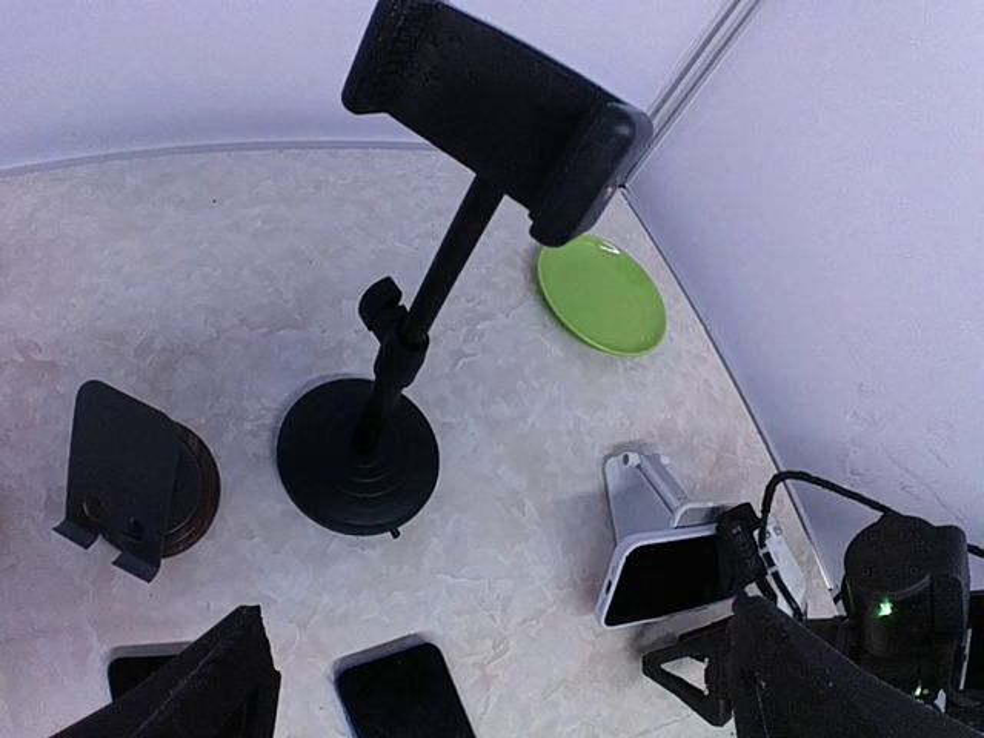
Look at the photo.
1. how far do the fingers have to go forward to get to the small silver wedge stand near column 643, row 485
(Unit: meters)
approx. 0.270 meters
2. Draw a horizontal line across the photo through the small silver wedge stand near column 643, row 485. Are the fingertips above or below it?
below
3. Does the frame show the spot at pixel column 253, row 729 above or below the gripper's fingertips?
below
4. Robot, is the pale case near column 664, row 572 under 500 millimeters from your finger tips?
yes
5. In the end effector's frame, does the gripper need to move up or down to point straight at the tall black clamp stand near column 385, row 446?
down
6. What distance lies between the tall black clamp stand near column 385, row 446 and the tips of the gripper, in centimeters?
approx. 27.3 centimeters
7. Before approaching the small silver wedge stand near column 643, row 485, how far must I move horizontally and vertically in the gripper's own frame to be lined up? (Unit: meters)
0.119 meters to the right, 0.178 meters down
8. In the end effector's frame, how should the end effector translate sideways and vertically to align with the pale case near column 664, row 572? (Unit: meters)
0.119 meters to the right, 0.192 meters down
